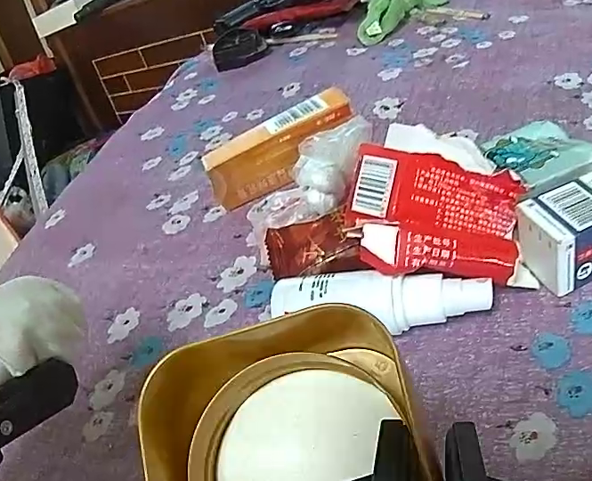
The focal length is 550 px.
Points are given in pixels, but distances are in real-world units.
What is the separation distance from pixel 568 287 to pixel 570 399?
2.31 inches

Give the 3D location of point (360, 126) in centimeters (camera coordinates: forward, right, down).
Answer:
(31.8, 3.7, -6.7)

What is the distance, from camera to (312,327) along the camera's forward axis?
4.79 inches

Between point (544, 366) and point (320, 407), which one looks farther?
point (544, 366)

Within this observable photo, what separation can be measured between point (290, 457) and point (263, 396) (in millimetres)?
16

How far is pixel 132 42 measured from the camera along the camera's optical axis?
1.160 meters

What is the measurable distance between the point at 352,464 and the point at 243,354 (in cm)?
3.6

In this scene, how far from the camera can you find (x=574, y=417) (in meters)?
0.180

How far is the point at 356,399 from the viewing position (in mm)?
116

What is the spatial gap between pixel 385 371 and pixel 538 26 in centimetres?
52.1

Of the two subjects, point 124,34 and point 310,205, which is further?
point 124,34

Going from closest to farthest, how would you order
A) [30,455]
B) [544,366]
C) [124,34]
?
[544,366]
[30,455]
[124,34]

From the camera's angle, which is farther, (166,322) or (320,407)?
(166,322)

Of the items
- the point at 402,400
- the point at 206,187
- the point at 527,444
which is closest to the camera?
the point at 402,400

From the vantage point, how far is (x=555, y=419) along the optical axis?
0.602ft

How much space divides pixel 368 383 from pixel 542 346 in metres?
0.130

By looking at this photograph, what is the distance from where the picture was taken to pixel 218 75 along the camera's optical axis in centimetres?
64.2

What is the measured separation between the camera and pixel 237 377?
4.86 inches

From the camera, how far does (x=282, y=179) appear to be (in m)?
0.378

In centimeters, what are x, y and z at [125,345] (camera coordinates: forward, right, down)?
(30.7, -10.2, 5.8)

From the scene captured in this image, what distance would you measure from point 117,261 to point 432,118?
0.830 ft

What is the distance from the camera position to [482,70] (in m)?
0.440

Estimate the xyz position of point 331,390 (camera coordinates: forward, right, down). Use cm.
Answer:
(11.9, 0.7, 3.3)
